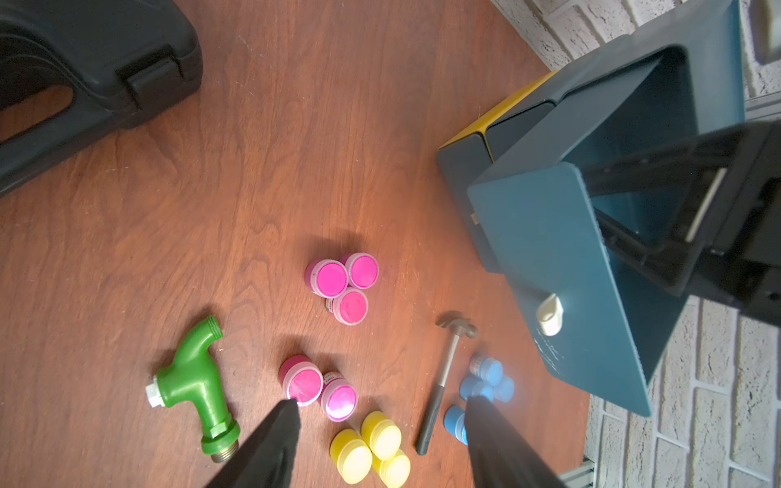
Determine which is closer to the fingertips between the black case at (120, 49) and the green pipe fitting.
Answer: green pipe fitting
